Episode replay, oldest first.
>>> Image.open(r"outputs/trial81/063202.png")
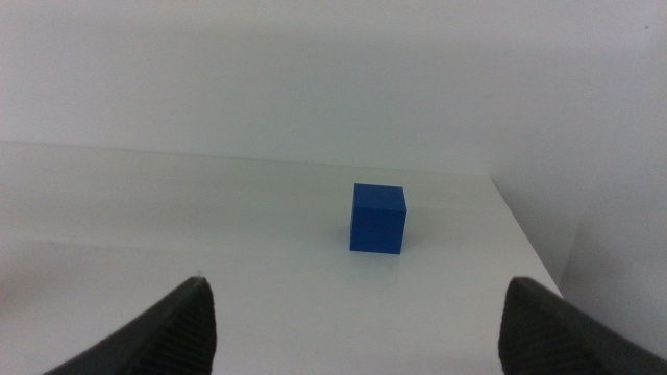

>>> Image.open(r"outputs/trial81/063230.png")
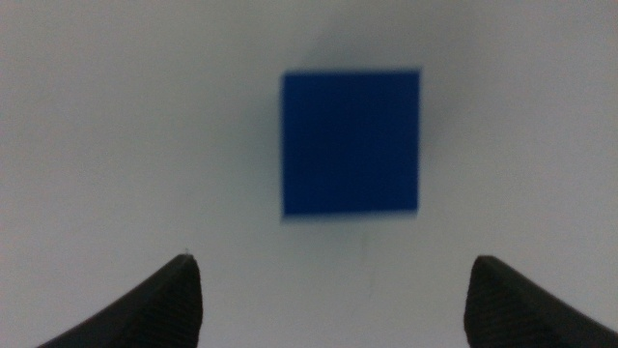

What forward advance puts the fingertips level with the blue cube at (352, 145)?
4.7 cm
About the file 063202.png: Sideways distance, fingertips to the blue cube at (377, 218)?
right: 3.3 cm
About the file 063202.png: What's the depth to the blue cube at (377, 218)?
44.1 cm
